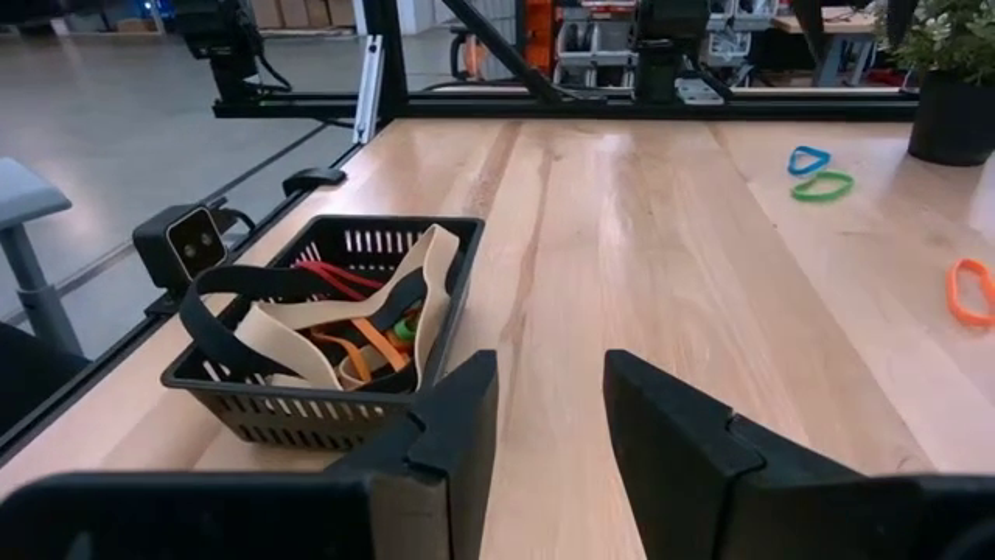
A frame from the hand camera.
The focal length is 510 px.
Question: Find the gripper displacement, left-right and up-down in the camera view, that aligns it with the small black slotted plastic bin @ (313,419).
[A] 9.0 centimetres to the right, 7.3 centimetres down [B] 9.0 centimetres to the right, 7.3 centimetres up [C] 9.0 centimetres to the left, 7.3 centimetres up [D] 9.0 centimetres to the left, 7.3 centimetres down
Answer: D

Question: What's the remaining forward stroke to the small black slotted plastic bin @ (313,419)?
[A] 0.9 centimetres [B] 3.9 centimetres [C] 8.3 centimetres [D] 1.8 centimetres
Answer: C

